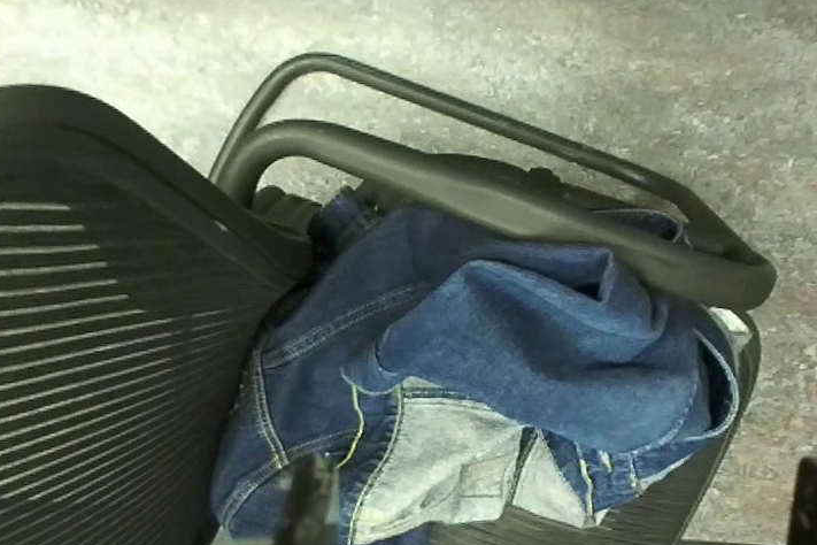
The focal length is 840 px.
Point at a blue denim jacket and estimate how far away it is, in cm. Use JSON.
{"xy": [493, 376], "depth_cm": 49.6}
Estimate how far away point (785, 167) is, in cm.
112.3
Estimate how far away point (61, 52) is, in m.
1.118
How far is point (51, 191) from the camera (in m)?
0.340
